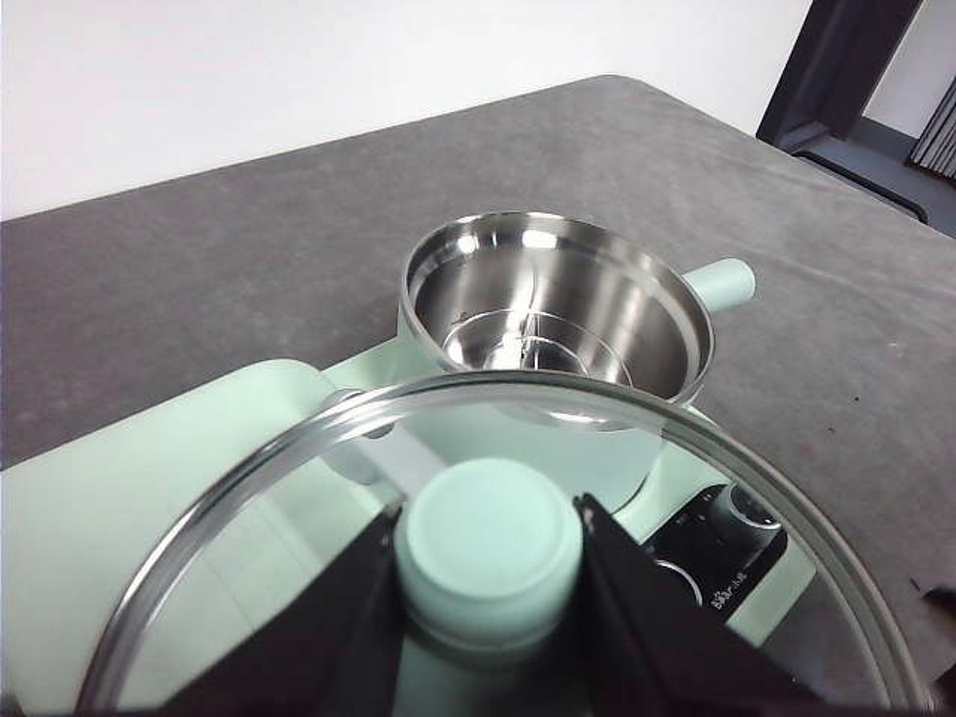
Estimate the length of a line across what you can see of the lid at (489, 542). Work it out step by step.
Real span ≈ 15.0 cm
Edges: (160, 542), (844, 542)
Span in pixels = 844 - 160 = 684 px
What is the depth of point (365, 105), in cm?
70.8
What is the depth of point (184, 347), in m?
0.462
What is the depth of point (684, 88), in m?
1.145
